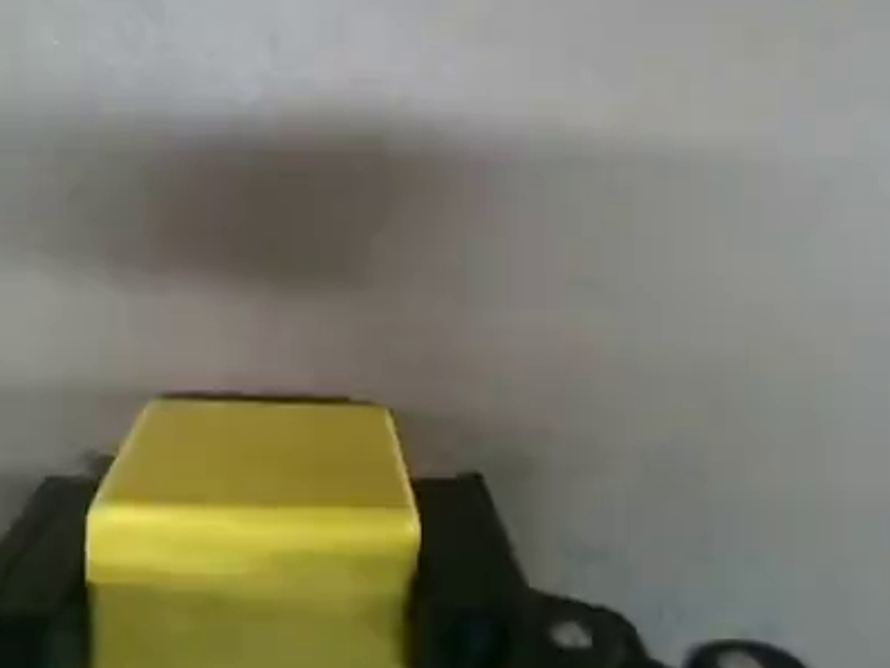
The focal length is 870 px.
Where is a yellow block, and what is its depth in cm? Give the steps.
Location: (252, 552)
Opposite edges: (90, 582), (409, 582)
Apparent size = 409 - 90 = 319 px
Actual size: about 4.4 cm
Distance = focal length * actual size / apparent size = 870 * 4.4 / 319 = 12.0 cm
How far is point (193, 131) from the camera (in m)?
0.171
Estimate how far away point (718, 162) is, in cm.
17.6
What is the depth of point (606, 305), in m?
0.179
